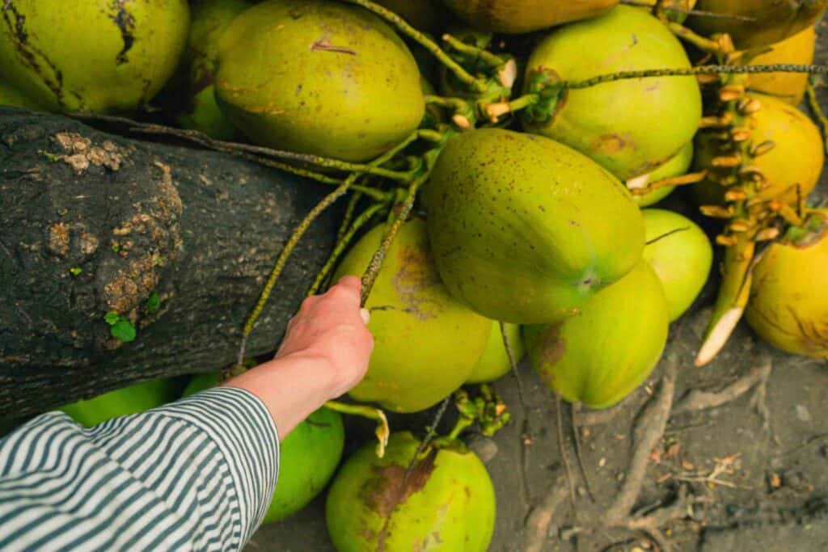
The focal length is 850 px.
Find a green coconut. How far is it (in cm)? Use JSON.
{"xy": [528, 226], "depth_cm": 84.1}
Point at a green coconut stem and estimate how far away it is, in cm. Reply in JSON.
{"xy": [248, 148], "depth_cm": 91.7}
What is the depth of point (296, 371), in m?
0.767
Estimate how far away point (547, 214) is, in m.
0.839
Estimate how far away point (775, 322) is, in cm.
133.0
